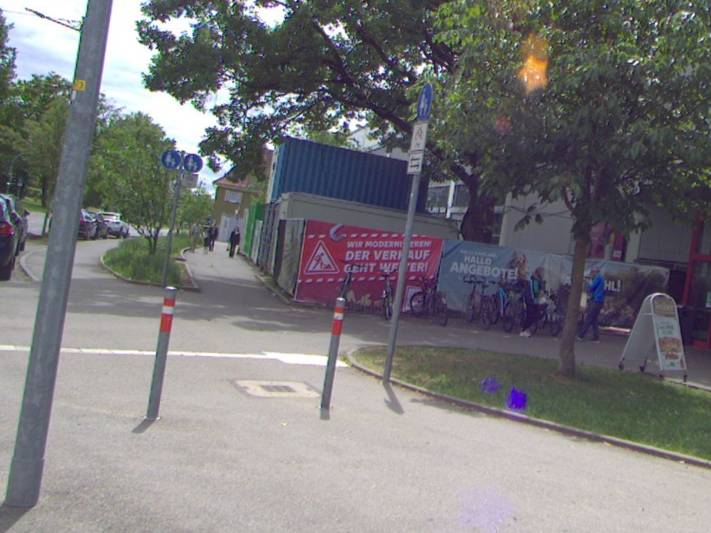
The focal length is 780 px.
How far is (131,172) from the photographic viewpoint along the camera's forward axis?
22972 millimetres

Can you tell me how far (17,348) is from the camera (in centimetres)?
880

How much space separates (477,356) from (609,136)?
4.51 metres

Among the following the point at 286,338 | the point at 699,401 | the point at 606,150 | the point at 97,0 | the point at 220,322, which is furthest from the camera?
the point at 220,322

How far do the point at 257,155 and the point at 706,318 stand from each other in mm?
13967

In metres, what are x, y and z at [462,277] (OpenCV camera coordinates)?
(2.78, 0.27, 20.13)

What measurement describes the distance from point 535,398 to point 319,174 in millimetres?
24193

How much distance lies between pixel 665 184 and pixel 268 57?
12.2m

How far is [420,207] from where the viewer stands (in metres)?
32.9

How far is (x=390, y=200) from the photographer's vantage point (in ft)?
107

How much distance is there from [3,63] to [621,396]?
253 ft

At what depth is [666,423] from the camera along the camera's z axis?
745cm

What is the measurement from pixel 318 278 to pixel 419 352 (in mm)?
7827

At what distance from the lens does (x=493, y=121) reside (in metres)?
9.49

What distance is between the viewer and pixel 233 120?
74.2ft

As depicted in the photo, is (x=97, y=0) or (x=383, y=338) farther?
(x=383, y=338)

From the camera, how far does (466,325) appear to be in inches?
760

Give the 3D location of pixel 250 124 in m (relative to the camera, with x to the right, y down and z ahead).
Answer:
(-3.10, -4.17, 24.79)

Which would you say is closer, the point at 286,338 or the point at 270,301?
the point at 286,338

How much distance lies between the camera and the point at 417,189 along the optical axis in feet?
108

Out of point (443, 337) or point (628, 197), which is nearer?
point (628, 197)

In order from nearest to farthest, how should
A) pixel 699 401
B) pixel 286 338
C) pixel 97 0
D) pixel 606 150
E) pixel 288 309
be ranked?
1. pixel 97 0
2. pixel 606 150
3. pixel 699 401
4. pixel 286 338
5. pixel 288 309

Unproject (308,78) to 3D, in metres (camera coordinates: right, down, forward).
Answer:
(-1.16, -4.73, 20.96)
